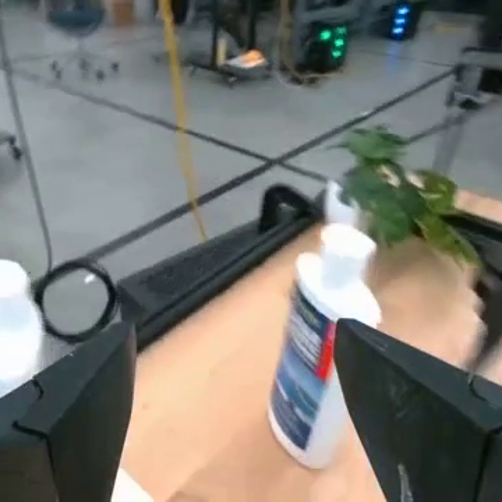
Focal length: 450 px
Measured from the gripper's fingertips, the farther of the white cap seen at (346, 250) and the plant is the plant.
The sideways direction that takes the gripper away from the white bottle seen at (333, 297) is left.
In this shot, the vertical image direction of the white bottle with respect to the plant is down.
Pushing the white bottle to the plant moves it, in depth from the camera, farther
